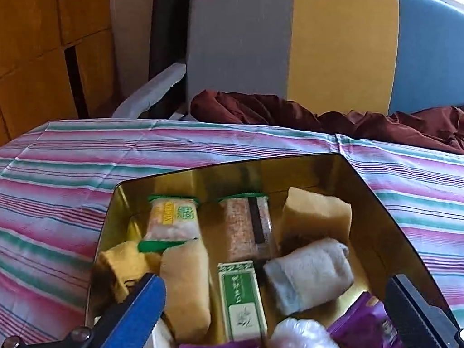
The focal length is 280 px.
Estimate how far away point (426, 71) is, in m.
0.836
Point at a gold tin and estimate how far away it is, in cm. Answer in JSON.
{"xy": [389, 223], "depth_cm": 25.3}
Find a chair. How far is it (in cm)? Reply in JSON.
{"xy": [330, 42], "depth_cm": 82.9}
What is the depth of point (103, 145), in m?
0.441
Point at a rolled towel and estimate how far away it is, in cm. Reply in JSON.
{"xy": [307, 280], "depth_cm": 21.0}
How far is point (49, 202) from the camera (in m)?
0.323
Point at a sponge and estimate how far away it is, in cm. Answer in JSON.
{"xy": [316, 212], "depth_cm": 24.9}
